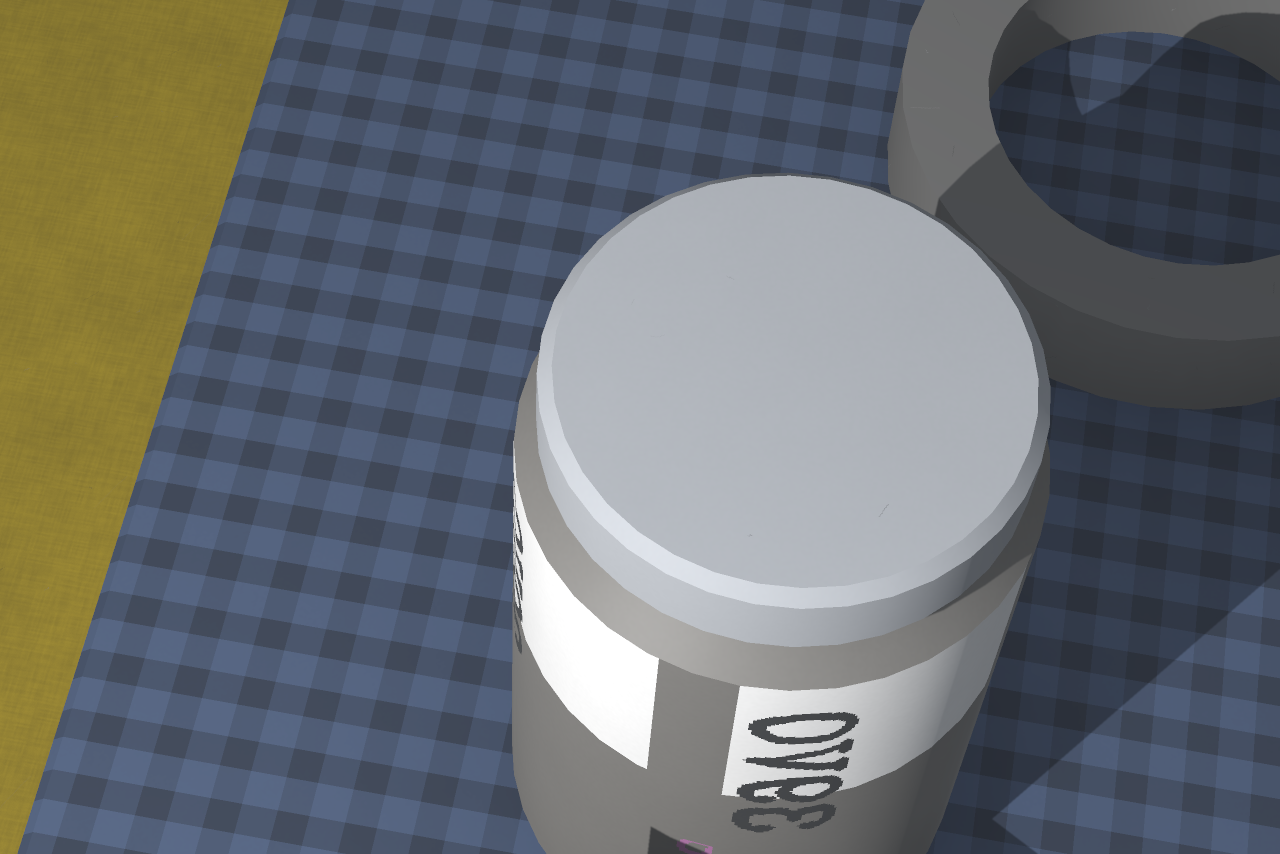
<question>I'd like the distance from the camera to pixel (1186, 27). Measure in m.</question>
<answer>0.565 m.</answer>
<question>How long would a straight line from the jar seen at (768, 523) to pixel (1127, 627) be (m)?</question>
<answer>0.156 m.</answer>
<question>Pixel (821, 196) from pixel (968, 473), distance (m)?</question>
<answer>0.049 m.</answer>
